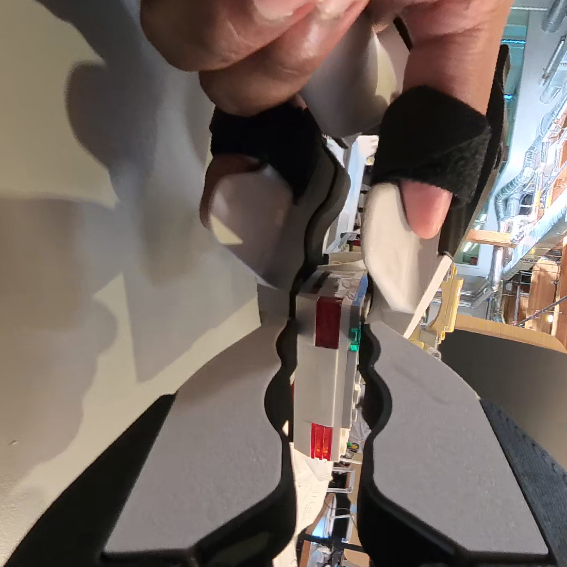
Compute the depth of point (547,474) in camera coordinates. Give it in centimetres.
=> Roughly 6.5 centimetres
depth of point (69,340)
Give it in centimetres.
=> Roughly 12.6 centimetres
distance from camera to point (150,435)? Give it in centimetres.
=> Roughly 8.4 centimetres
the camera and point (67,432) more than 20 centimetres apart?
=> No
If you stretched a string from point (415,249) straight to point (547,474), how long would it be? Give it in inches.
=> Roughly 3.2 inches
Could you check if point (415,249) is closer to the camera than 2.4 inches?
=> No
